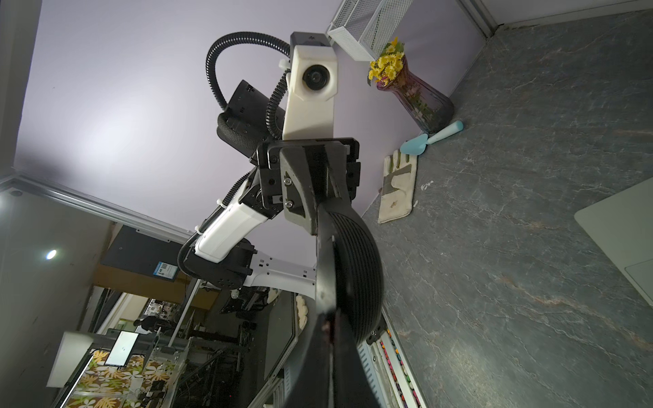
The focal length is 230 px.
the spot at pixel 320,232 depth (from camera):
12 centimeters.
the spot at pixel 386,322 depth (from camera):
55 centimeters.
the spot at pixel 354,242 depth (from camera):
11 centimeters.
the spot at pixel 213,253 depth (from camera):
39 centimeters.
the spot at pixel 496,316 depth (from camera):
38 centimeters.
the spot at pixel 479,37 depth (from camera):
67 centimeters.
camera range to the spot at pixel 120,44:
53 centimeters.
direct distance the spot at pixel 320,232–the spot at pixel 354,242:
2 centimeters.
